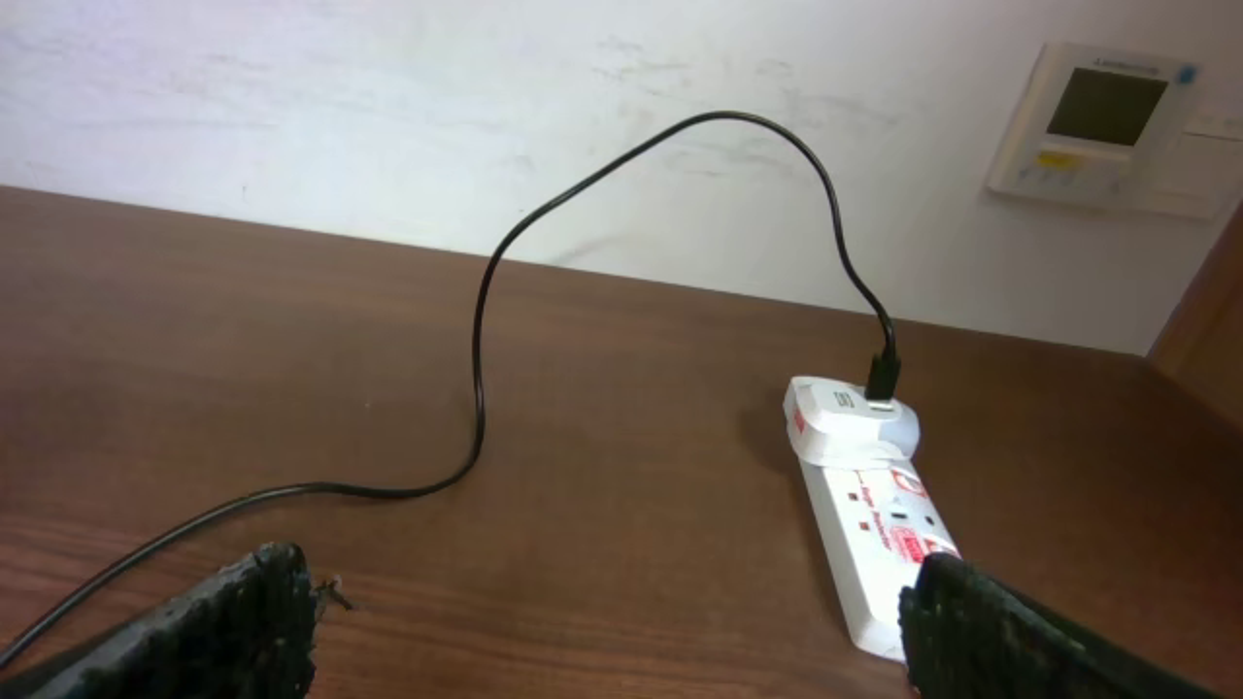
Estimate depth: the white adapter. Measure in centimeters. Use a full sentence.
The camera is separated from the white adapter by 35.7 centimeters.

I'm wondering how far the white thermostat at x=1108, y=103 is from the white adapter at x=851, y=435. Measure in centimeters. Use a full sentence.
In the real scene, the white adapter at x=851, y=435 and the white thermostat at x=1108, y=103 are separated by 40.9 centimeters, point to point.

Please work out how wide the white thermostat is. Measure in centimeters. Use a full sentence.
The breadth of the white thermostat is about 14.3 centimeters.

What's the distance from my viewpoint to the white thermostat in centimeters? Use a full sentence.
Looking through the camera, the white thermostat is about 52.0 centimeters away.

